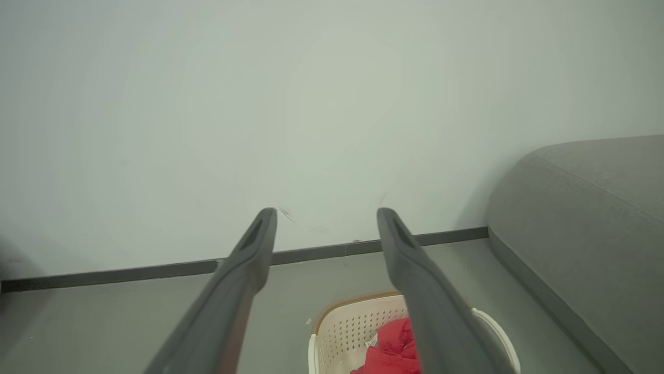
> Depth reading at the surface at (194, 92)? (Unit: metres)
The surface at (194, 92) sits about 0.485 meters away.
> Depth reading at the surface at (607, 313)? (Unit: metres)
The surface at (607, 313) sits about 0.388 meters away.
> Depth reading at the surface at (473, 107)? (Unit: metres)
The surface at (473, 107) sits about 0.564 meters away.
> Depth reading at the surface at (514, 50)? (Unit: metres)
The surface at (514, 50) sits about 0.508 meters away.
